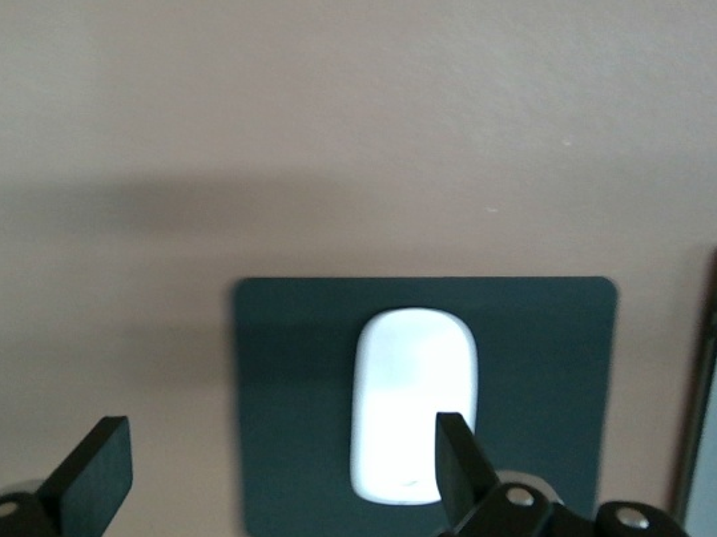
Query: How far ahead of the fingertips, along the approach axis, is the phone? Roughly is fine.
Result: 0.12 meters
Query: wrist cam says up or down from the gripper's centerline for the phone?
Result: down
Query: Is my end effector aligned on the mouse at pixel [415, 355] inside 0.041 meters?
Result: no
